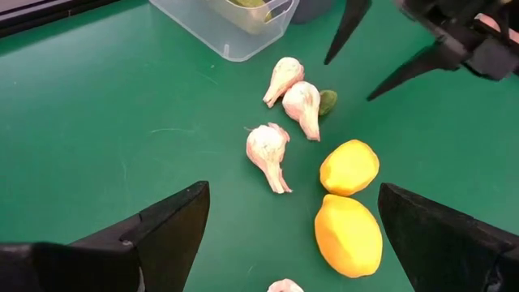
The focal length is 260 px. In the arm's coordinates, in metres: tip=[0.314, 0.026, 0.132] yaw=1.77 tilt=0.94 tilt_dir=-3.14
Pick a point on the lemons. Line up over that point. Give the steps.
Lemons: pixel (349, 203)
Spot straight below the gripper: (233, 256)
Offset right in the image ≈ 0.096 m
Offset up in the image ≈ 0.042 m
Image right, in the arm's axes = (cos(yaw), sin(yaw)) = (cos(1.77), sin(1.77)) = (-0.198, 0.980)
Image up, in the arm's axes = (-sin(yaw), cos(yaw)) = (-0.980, -0.198)
Move = offset right × image right + offset up × image up = 0.096 × (-0.198, 0.980) + 0.042 × (-0.980, -0.198) = (-0.060, 0.086) m
Target = tip + move = (0.314, 0.026) + (-0.060, 0.086) = (0.254, 0.112) m
Length of the move = √((-0.060)² + 0.086²) = 0.105 m
Lined up already (within 0.02 m)? 0.105 ≥ 0.02, so no
